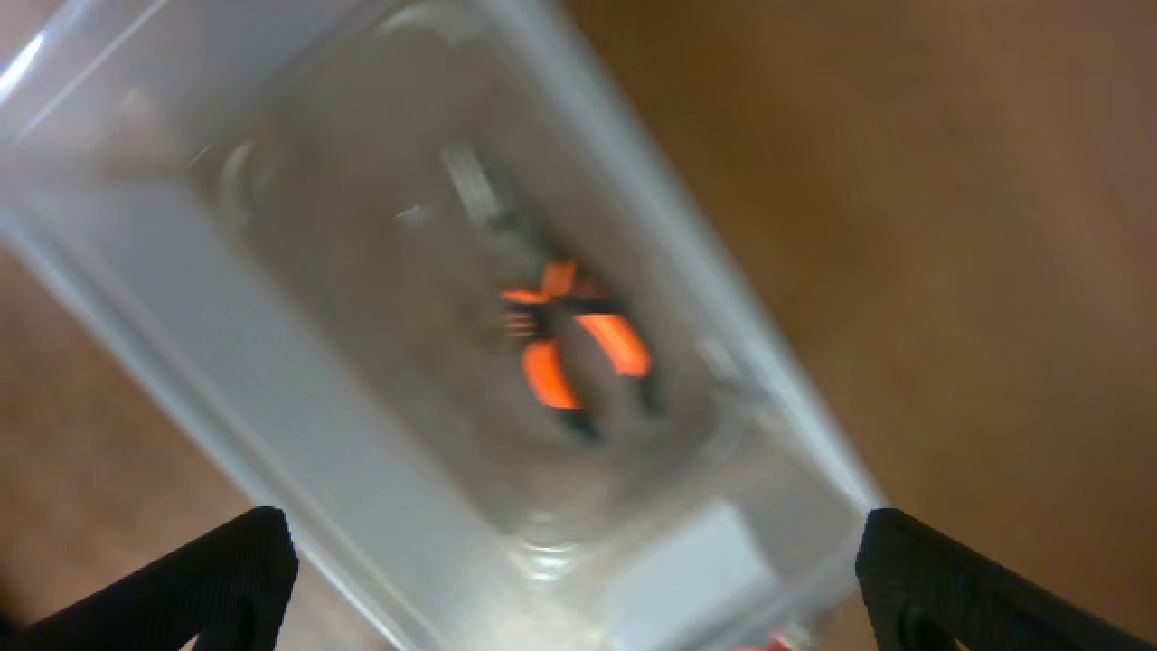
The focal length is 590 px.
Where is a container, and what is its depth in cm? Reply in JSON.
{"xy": [239, 216], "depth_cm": 29.8}
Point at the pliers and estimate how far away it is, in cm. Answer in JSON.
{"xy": [555, 286], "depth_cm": 30.9}
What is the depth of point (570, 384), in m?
0.32
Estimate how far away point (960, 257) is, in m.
0.31
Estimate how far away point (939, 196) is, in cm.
30.6
